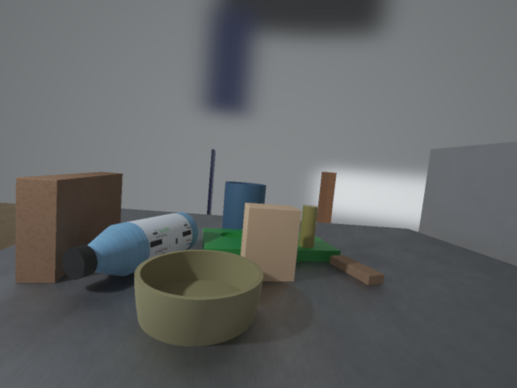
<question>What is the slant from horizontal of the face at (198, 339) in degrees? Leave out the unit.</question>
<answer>81</answer>
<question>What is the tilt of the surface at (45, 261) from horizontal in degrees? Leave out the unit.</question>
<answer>90</answer>
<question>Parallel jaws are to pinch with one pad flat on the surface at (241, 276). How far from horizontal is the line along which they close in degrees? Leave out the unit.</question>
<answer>7</answer>
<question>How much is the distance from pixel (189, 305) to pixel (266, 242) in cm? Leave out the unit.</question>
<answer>14</answer>
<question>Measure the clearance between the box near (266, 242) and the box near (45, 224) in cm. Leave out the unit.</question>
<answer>19</answer>
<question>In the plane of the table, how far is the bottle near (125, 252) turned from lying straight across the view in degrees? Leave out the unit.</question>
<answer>70</answer>
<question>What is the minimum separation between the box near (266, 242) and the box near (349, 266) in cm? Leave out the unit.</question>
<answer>8</answer>
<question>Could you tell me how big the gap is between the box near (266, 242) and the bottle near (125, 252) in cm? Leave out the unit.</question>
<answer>8</answer>
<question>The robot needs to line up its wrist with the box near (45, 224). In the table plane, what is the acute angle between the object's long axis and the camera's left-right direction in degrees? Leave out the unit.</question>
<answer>78</answer>
